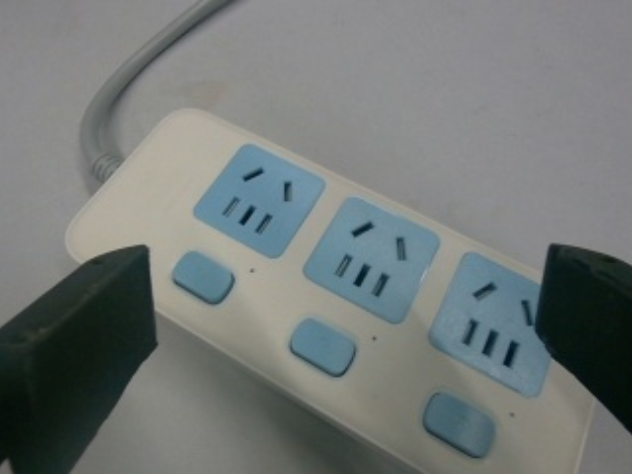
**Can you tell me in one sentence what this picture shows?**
A white power strip with blue sockets and blue switches lies on a plain grey surface, with two dark gripper fingers at the sides of the view.

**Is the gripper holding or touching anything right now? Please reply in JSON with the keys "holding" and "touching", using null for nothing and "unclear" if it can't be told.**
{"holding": null, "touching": "unclear"}

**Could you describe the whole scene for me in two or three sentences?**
A white power strip with three light blue socket panels and three matching blue switches lies diagonally on a plain light grey surface. A grey cable runs from its left end towards the top of the picture. Two dark gripper fingers reach in from the left and right edges.

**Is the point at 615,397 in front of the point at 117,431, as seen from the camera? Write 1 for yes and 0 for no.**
1

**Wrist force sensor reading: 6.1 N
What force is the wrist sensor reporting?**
6.1 N

